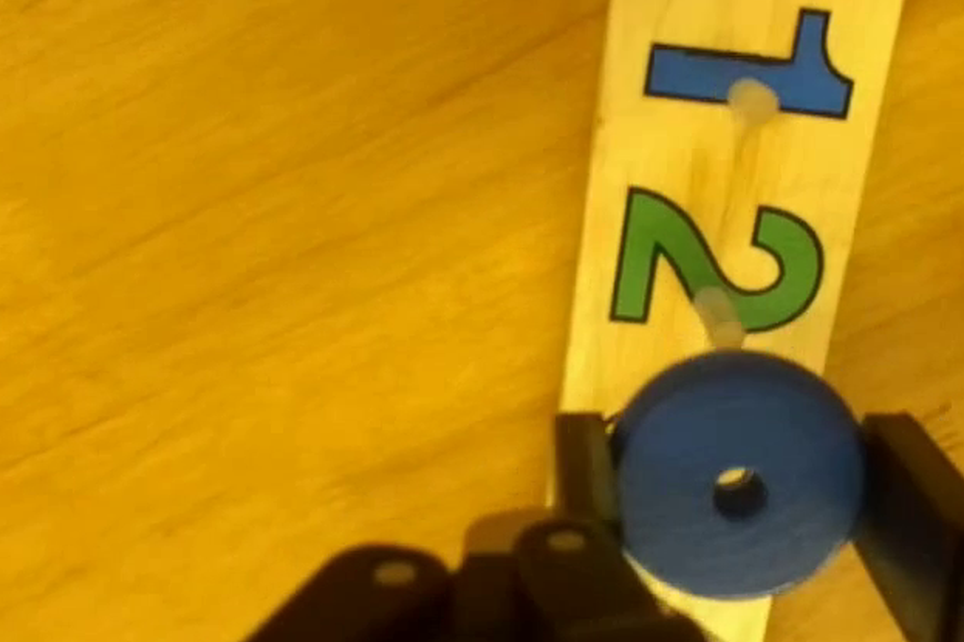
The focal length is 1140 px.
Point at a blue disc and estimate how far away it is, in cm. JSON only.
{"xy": [738, 457], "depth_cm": 16.1}
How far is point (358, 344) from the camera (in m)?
0.245
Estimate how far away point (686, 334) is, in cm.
23.8
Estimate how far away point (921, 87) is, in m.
0.227
